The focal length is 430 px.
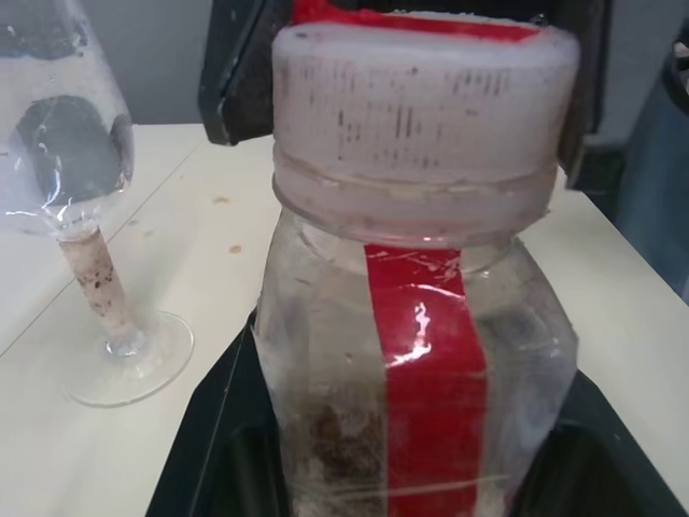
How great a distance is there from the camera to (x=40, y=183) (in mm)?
161

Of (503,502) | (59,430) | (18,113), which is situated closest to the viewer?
(503,502)

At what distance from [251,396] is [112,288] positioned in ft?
0.612

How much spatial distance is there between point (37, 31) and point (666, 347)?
0.351 metres

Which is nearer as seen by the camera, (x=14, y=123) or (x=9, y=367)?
(x=14, y=123)

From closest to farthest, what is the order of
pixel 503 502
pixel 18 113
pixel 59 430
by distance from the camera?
pixel 503 502 → pixel 18 113 → pixel 59 430

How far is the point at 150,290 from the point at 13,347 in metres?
0.088

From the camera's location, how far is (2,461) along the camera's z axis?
0.667 ft

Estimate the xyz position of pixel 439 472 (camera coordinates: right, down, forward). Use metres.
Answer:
(0.013, 0.029, 0.058)

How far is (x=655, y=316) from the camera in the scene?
284 millimetres

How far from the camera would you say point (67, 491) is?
19.1 cm

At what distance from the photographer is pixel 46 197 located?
16.5 cm

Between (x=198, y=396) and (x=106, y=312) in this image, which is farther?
(x=106, y=312)

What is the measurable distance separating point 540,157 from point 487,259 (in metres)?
0.015

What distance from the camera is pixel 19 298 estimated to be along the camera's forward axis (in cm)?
30.4

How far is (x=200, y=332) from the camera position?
27.7cm

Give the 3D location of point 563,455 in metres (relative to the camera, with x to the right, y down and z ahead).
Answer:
(0.031, 0.028, 0.061)

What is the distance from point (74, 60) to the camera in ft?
0.499

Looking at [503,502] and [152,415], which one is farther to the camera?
[152,415]

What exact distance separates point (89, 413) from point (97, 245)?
96 millimetres

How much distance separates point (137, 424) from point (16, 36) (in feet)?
0.590

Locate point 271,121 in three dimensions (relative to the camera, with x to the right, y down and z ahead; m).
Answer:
(-0.010, -0.019, 0.058)

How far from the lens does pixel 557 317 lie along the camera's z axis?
0.203ft
